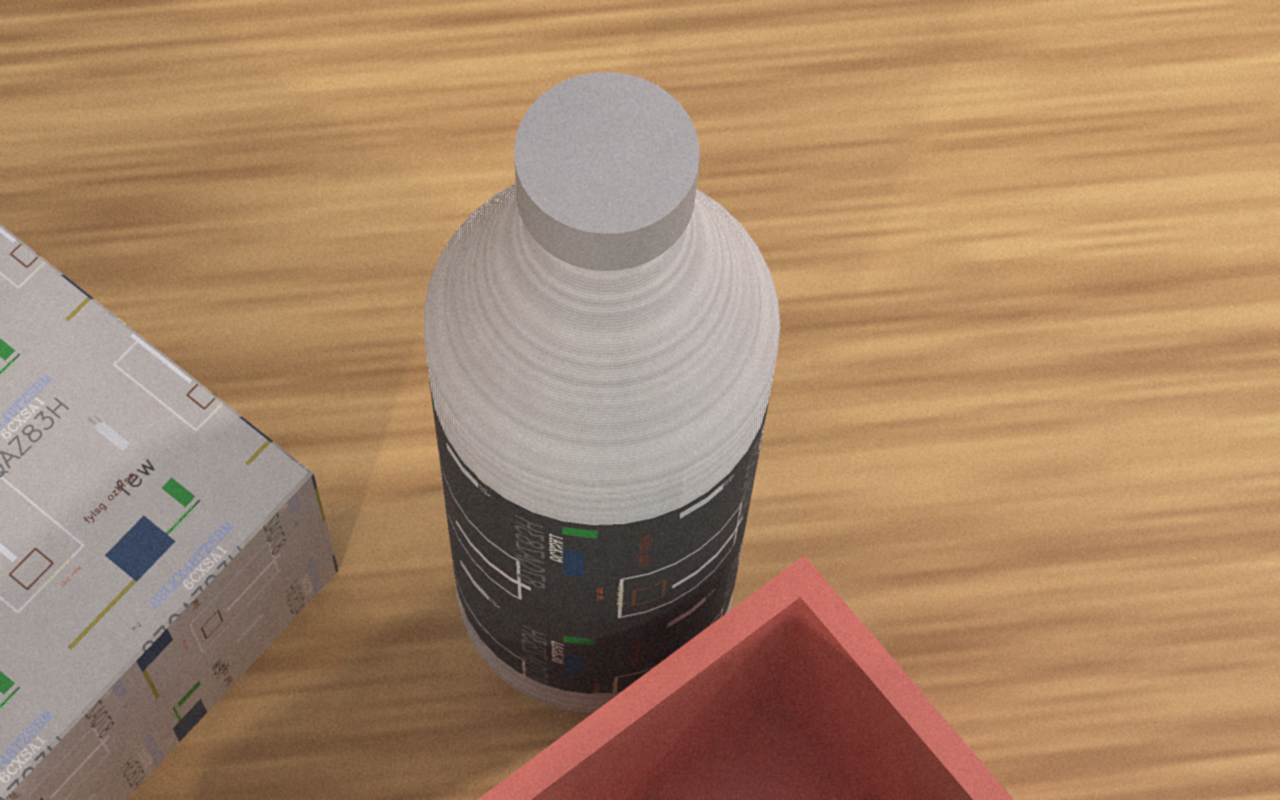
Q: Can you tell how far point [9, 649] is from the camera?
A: approx. 19.6 in
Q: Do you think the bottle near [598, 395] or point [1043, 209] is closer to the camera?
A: the bottle near [598, 395]
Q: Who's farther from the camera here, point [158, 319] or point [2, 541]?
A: point [158, 319]
